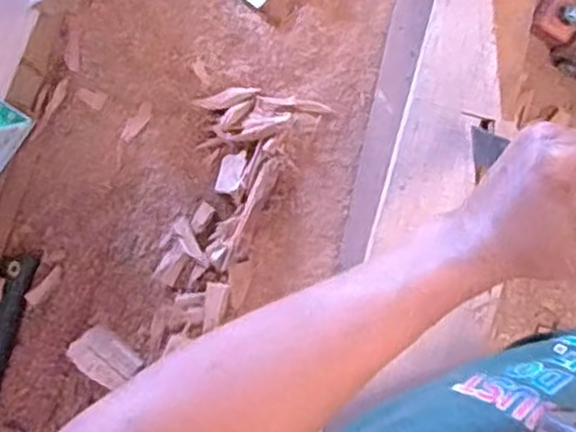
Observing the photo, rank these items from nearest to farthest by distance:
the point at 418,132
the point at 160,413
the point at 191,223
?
the point at 160,413, the point at 418,132, the point at 191,223

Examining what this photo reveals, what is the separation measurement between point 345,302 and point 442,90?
0.824 feet

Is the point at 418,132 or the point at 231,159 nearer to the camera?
the point at 418,132

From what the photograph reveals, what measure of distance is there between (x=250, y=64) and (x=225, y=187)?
0.405 ft

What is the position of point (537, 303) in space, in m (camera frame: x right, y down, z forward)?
(0.456, 0.155, 1.374)

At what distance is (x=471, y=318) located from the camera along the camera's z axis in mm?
581

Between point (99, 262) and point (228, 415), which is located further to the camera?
point (99, 262)

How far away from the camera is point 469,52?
0.591m

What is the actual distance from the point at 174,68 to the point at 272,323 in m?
0.361

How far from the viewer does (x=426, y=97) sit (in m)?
0.597

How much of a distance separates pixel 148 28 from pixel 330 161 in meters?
0.221

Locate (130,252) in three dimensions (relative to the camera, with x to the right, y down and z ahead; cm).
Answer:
(-14.6, 3.1, 68.0)

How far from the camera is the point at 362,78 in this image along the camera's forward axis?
2.191 ft

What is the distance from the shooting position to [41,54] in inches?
26.76

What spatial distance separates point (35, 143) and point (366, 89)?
0.318m

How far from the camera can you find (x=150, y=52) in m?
0.690

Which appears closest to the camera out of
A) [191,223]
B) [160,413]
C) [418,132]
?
[160,413]

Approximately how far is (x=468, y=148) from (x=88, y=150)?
34.6 centimetres

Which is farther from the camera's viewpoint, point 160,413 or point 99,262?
point 99,262

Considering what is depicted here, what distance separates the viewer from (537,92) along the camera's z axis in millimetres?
1366

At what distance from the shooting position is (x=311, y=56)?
2.186 feet

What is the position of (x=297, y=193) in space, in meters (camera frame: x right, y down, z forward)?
(0.008, -0.022, 0.661)

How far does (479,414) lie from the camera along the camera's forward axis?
517 mm
